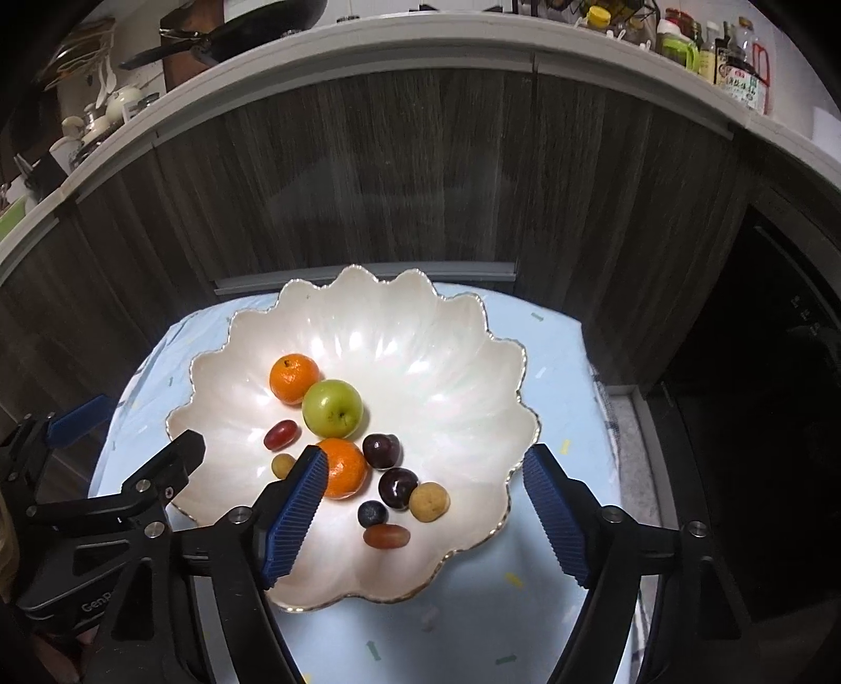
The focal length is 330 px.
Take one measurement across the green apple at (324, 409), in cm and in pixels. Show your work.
Real size ≈ 5.0 cm
Edges: (301, 409), (364, 409)
Size in pixels = 364 − 301 = 63 px
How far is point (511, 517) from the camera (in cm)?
21.5
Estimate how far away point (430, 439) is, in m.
0.26
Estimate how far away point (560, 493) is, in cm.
8.3
